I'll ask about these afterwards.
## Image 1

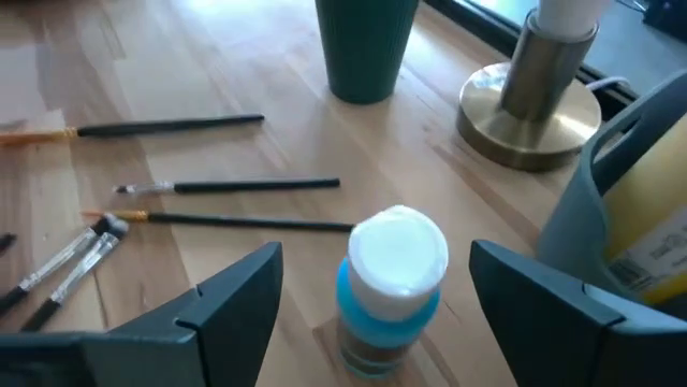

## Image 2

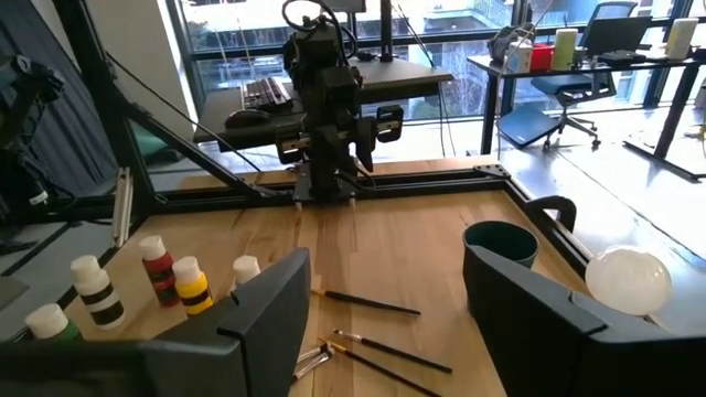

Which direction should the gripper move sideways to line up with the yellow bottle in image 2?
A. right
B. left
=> B
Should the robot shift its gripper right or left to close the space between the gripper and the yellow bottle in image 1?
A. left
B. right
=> B
